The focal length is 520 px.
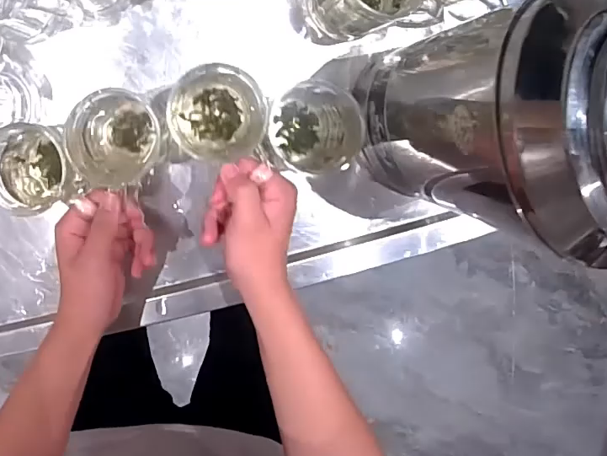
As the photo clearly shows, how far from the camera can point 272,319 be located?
1.369 feet

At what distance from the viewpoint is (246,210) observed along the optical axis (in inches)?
15.50

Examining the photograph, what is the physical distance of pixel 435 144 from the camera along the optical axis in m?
0.498

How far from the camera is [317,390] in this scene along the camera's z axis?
40.6cm

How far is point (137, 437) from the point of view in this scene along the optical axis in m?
0.530

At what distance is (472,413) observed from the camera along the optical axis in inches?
61.65

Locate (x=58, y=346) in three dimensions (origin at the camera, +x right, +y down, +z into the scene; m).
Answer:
(-0.189, 0.095, 0.367)

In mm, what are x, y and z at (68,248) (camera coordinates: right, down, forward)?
(-185, 16, 381)

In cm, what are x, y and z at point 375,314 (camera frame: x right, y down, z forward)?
(20.8, 23.4, 143.5)

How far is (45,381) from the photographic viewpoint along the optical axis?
0.355 m

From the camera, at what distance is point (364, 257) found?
544 millimetres

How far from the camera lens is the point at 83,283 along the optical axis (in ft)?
1.233

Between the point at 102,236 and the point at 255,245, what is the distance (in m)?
0.121
